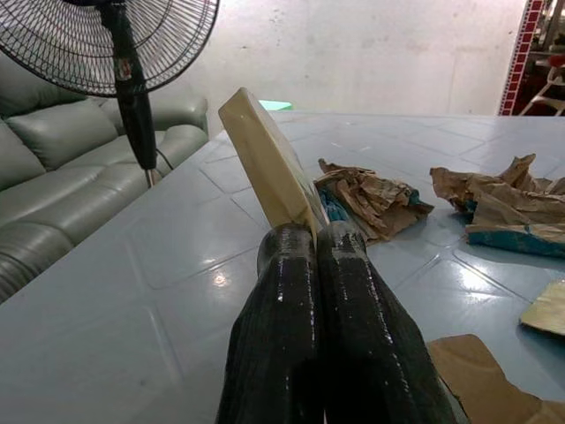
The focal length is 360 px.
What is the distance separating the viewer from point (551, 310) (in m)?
0.23

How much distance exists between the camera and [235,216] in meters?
0.35

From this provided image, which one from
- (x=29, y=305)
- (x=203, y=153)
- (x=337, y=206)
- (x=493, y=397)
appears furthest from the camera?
(x=203, y=153)

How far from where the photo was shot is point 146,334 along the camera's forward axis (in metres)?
0.22

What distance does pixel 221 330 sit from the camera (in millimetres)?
219

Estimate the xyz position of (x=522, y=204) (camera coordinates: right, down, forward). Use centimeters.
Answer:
(21.8, -0.9, 32.8)

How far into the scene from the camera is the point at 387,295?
70mm

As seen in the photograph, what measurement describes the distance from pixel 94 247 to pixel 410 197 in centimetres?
28.4

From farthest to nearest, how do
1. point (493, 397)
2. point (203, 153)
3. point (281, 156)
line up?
1. point (203, 153)
2. point (493, 397)
3. point (281, 156)

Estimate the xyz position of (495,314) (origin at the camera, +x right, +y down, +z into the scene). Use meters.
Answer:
(0.135, 0.065, 0.230)

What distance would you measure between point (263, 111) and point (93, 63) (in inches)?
26.57

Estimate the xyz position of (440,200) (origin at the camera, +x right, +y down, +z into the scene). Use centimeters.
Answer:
(16.6, -1.5, 38.5)

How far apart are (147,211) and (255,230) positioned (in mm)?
120

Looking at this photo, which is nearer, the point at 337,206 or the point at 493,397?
the point at 493,397

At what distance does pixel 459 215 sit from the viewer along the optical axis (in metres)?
0.35

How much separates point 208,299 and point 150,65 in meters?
0.60

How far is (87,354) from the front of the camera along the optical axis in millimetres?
204

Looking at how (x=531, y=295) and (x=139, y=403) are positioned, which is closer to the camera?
(x=139, y=403)

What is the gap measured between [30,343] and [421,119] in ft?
2.37

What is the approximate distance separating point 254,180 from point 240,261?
16.2 cm

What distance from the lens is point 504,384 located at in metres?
0.18

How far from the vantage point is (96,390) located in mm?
183

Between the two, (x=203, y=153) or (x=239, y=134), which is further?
(x=203, y=153)
